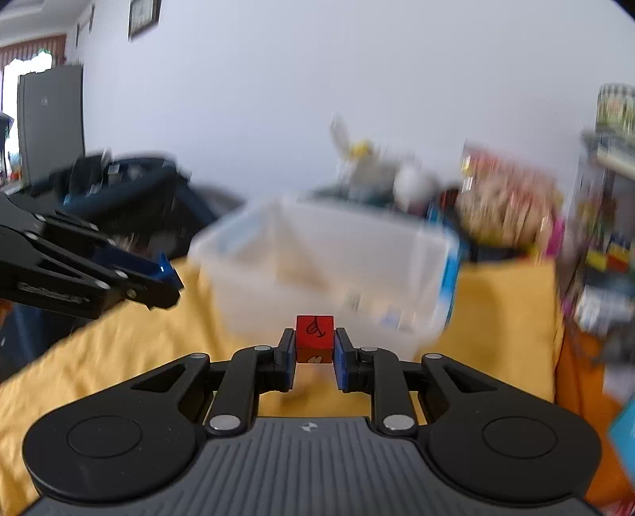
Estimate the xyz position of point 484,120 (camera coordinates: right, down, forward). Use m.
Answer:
(0.366, -0.320, 0.506)

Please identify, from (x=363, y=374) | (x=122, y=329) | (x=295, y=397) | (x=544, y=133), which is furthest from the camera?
(x=544, y=133)

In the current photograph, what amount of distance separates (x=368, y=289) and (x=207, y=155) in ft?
2.764

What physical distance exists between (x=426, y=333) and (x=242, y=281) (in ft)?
0.527

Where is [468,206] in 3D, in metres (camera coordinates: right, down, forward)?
(0.273, -0.111, 0.468)

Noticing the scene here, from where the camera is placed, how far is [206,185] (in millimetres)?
1030

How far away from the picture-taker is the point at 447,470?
0.133 ft

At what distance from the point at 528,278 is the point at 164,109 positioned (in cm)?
128.8

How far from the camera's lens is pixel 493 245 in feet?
1.487

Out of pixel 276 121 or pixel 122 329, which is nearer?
pixel 122 329

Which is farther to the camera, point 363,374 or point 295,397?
point 295,397

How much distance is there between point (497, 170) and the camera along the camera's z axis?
1.598 feet

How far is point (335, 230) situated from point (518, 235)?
0.325 m

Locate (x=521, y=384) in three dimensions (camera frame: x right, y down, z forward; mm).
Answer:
(254, 142, 280)

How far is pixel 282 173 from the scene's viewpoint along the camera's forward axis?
2.775 ft

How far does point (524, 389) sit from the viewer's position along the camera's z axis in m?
0.273

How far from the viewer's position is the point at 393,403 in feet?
0.212

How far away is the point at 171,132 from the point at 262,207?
36.54 inches

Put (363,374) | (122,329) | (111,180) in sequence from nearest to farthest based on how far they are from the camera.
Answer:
1. (363,374)
2. (122,329)
3. (111,180)

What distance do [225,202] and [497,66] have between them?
3.105 feet

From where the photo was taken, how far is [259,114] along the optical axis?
0.787m

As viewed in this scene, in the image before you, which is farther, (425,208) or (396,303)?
(425,208)

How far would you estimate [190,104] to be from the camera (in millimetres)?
887
